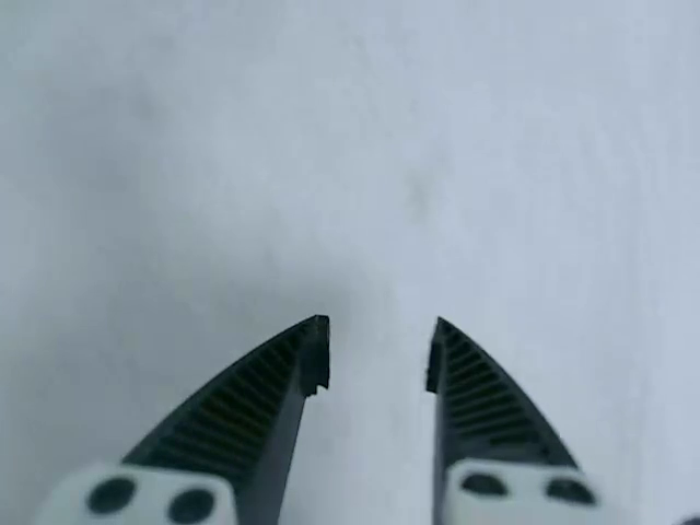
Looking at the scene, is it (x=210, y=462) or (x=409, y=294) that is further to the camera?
(x=409, y=294)

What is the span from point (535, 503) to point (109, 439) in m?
0.147

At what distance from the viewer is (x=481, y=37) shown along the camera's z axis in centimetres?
19.2

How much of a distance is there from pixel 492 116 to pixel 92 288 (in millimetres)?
159

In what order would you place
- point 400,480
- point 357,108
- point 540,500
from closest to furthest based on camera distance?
point 540,500
point 400,480
point 357,108

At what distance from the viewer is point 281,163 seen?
0.184 m

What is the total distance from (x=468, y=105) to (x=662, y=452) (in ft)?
0.447

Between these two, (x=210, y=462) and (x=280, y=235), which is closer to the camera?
(x=210, y=462)

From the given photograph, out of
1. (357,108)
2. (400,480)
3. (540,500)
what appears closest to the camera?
(540,500)

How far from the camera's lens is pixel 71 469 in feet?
0.540

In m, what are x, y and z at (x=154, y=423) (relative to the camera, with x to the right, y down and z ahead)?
(-0.069, 0.054, 0.167)

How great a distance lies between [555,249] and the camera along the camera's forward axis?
17.4 centimetres

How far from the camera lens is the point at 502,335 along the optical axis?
16.9 centimetres

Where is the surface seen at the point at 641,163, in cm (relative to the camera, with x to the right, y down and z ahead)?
(10.2, -3.6, 18.0)

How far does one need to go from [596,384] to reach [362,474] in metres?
0.083

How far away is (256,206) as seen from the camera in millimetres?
181

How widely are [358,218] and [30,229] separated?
0.395 ft

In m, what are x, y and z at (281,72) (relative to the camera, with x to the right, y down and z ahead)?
(-0.030, -0.074, 0.191)

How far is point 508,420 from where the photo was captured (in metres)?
0.092

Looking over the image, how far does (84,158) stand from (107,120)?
0.017 metres

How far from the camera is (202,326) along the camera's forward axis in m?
0.173

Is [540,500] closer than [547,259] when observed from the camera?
Yes

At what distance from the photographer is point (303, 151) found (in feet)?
0.605
